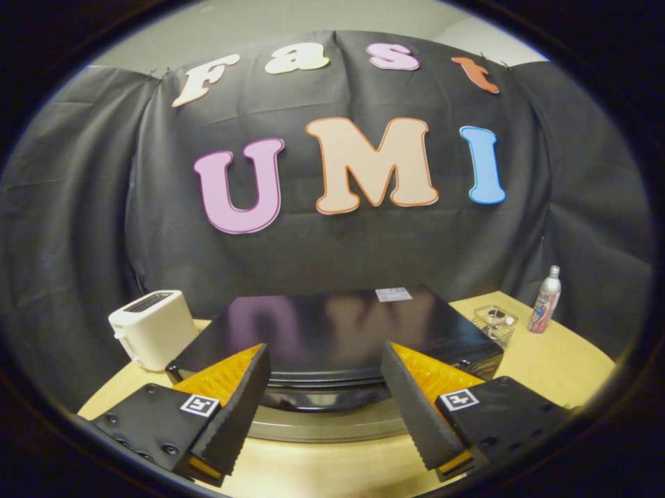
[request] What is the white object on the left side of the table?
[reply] A toaster
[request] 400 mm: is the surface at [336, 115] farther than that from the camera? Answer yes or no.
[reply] Yes
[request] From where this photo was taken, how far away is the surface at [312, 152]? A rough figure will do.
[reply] 581 mm
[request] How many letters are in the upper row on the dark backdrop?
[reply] Four
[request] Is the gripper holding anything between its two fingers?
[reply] No, nothing
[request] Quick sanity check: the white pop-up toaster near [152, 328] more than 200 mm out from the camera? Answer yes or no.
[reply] Yes
